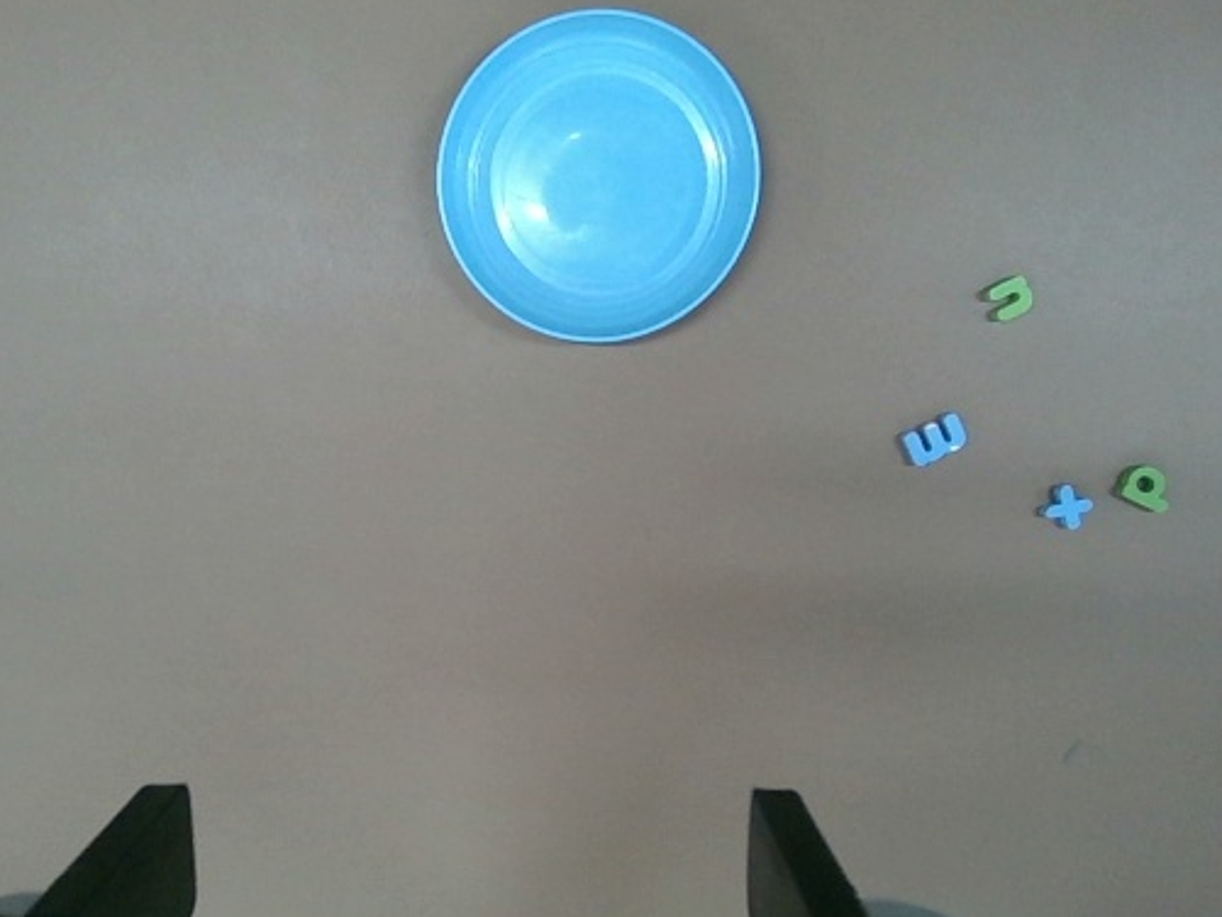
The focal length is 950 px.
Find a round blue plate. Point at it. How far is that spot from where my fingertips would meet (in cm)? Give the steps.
Where the fingertips would meet: at (470, 843), depth ≈ 16.4 cm
Round blue plate: at (601, 176), depth ≈ 59.8 cm
Ahead = object depth − fingertip depth = 59.8 − 16.4 = 43.4 cm
Right of the fingertips ≈ 5.6 cm
Down from the fingertips ≈ -25.8 cm
Total distance = √(ahead² + right² + down²) = √(43.4² + 5.6² + (-25.8)²) = 50.8 cm
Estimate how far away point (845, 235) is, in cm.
60.3
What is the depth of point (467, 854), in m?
0.69
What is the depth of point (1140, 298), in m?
0.60
